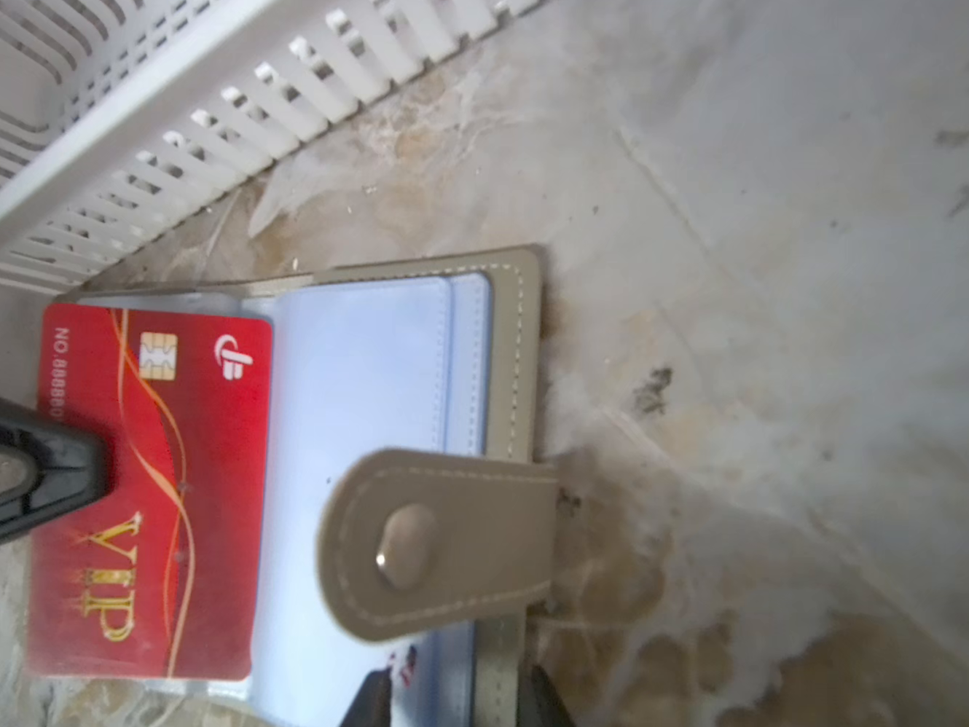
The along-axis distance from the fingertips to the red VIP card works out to 3.8 cm.
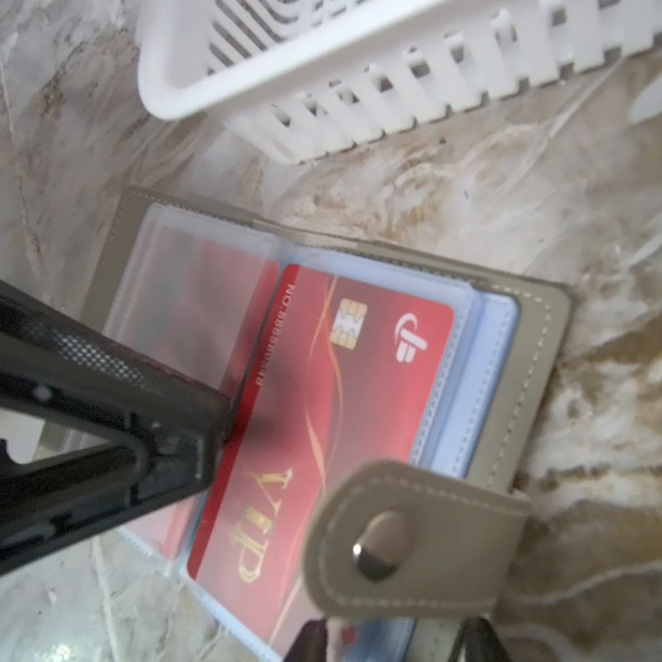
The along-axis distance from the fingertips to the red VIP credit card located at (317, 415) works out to 3.7 cm.
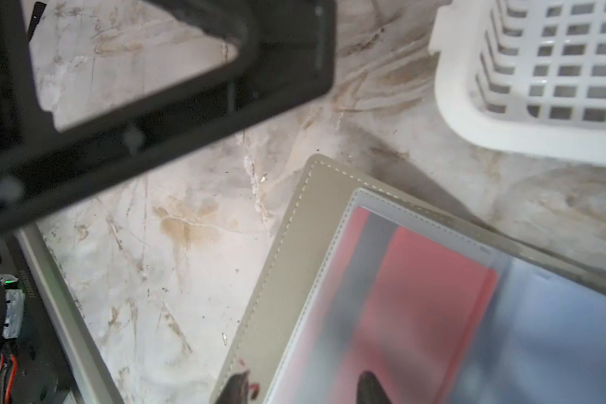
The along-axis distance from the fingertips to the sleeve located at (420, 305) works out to 3.0 cm.
